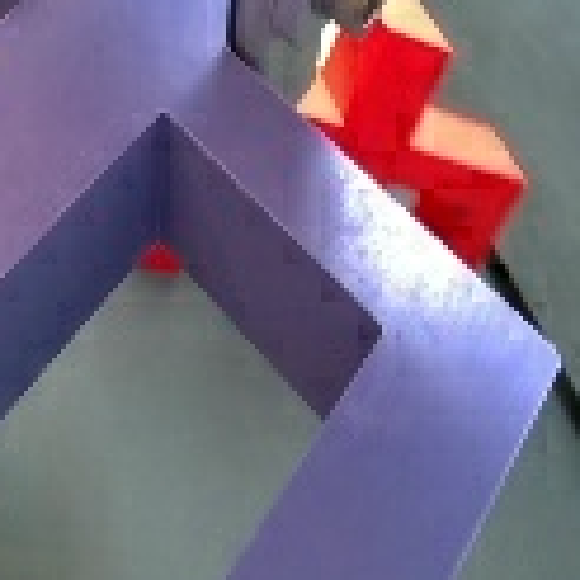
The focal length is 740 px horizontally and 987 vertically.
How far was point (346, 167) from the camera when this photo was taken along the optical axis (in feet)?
0.402

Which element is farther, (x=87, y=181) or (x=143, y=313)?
(x=143, y=313)

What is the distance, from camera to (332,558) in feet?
0.320

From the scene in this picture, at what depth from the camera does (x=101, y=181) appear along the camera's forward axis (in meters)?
0.113

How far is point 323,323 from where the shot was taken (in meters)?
0.121

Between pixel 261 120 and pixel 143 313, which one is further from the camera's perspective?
pixel 143 313

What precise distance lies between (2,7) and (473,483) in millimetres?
106

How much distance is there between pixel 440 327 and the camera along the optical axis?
4.49 inches

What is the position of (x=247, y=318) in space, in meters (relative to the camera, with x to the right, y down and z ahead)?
(-0.008, 0.004, 0.135)

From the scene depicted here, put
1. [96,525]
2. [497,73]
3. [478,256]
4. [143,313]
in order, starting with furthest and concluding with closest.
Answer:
[497,73] → [478,256] → [143,313] → [96,525]

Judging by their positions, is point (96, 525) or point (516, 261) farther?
point (516, 261)

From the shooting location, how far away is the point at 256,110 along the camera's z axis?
12.4 cm

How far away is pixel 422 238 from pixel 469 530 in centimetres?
3.4

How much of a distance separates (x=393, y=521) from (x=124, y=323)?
0.185m

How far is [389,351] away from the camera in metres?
0.111

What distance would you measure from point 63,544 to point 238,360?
3.82 inches

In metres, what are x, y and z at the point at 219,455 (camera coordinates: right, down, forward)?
(-0.025, 0.042, 0.257)

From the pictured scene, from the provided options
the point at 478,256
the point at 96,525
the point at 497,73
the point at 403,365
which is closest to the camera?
the point at 403,365

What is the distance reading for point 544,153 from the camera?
433mm

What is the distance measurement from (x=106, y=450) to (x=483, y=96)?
0.318 meters

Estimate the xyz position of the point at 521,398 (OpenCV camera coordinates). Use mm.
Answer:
(32, 11, 112)

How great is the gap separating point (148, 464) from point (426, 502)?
0.500 ft

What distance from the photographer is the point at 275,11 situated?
12.0 cm
